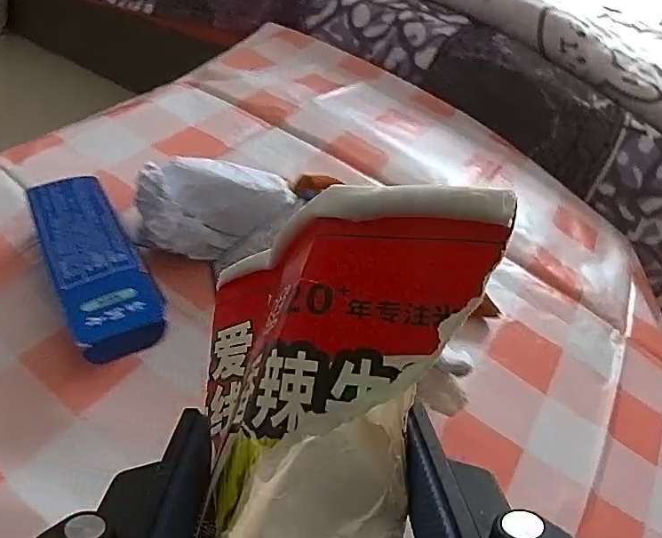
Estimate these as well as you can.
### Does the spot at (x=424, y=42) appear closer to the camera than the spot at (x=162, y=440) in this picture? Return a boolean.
False

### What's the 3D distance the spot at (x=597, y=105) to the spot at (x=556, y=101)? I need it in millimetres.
The actual distance between the spot at (x=597, y=105) and the spot at (x=556, y=101) is close to 61 millimeters.

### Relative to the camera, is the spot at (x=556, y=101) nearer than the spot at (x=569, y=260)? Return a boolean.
False

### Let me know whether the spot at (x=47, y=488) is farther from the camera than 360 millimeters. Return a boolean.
False

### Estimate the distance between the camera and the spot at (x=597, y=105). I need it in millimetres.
The photo places the spot at (x=597, y=105) at a depth of 652 millimeters.

